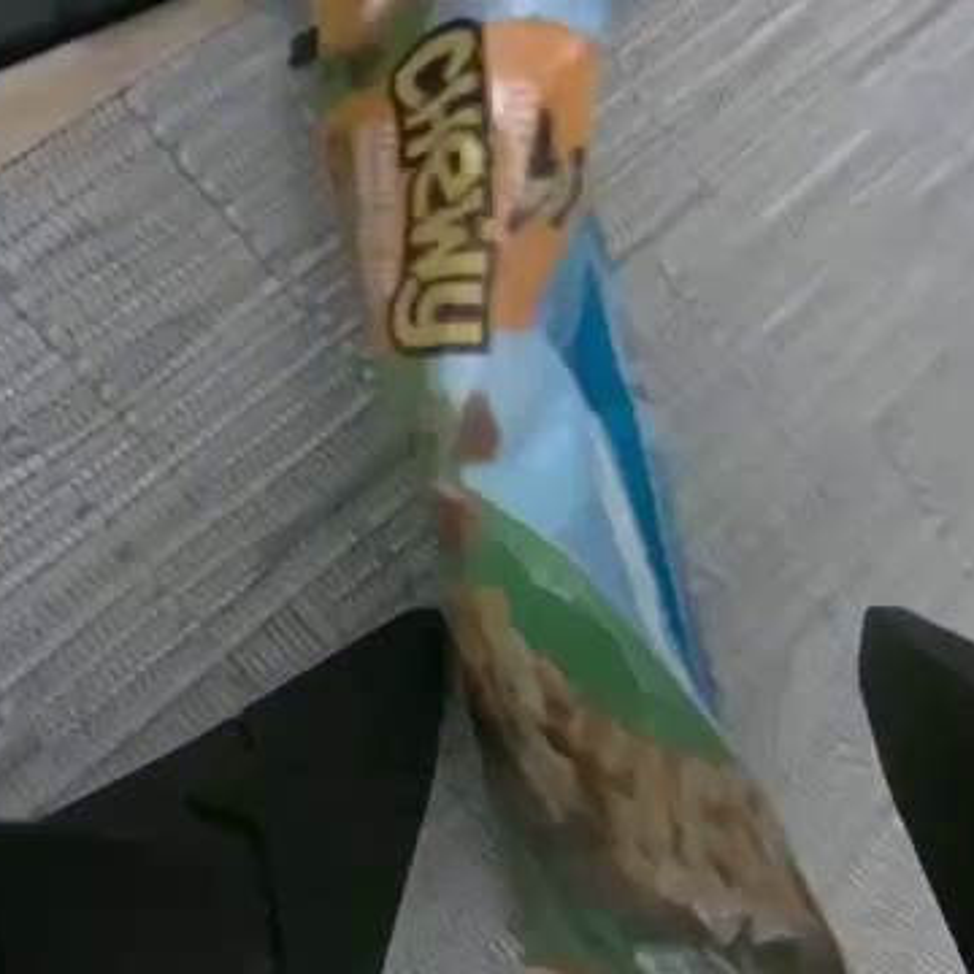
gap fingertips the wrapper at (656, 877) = 30 mm.
